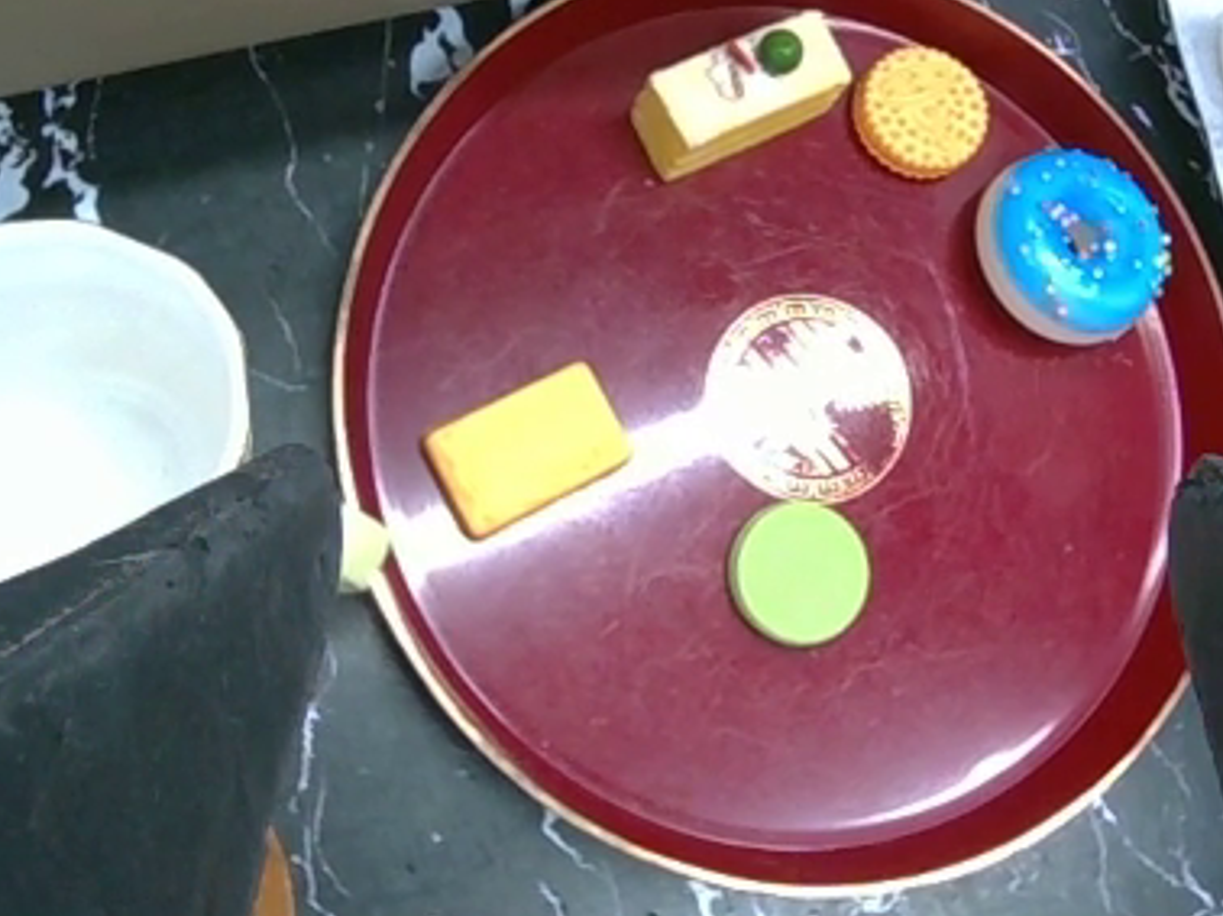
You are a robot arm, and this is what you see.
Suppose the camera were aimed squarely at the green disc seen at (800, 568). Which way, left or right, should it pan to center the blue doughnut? right
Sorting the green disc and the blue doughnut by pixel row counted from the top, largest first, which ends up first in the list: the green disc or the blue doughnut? the green disc
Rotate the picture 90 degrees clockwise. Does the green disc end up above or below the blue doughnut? above
